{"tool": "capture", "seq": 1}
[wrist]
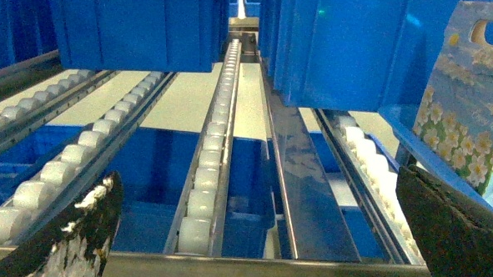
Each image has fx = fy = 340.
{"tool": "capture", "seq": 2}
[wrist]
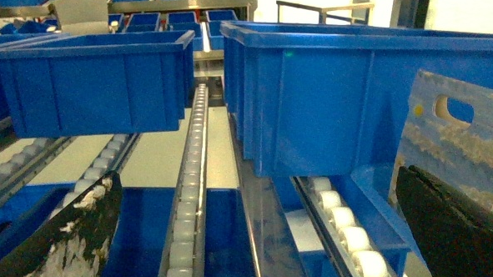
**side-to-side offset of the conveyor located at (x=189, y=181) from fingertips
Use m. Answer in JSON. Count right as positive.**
{"right_m": -0.067}

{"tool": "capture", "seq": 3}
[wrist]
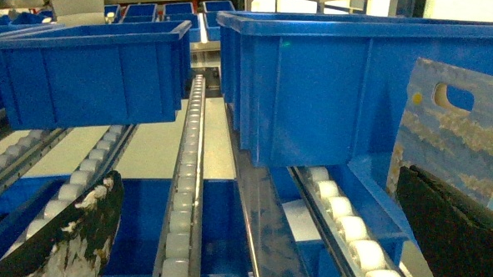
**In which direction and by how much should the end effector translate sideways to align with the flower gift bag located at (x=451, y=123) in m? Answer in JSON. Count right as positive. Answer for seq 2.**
{"right_m": 0.172}

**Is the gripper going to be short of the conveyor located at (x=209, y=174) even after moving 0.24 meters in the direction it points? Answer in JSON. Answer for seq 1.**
{"estimate": false}

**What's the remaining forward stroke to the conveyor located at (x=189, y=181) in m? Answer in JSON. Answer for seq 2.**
{"estimate_m": 0.269}

